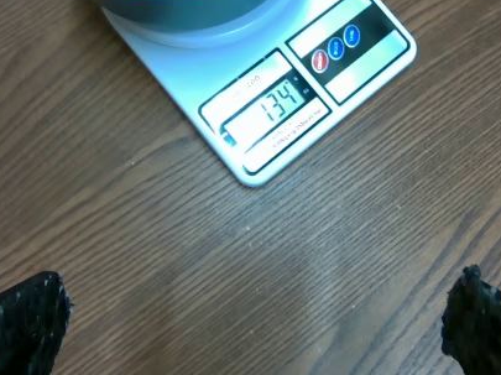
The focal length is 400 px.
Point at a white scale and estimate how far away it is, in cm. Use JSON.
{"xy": [266, 76], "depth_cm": 26.0}
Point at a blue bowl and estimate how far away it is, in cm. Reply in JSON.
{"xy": [192, 9], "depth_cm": 19.9}
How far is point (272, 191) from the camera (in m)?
0.262
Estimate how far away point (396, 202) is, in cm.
26.0
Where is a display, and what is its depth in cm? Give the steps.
Pixel: (280, 102)
Opposite edges: (233, 138), (296, 88)
Apparent span = sqrt((296 - 233)^2 + (138 - 88)^2) = 80 px
True span ≈ 5.2 cm
Depth = focal length * true span / apparent span = 400 * 5.2 / 80 = 26.0 cm
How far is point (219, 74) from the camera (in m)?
0.259
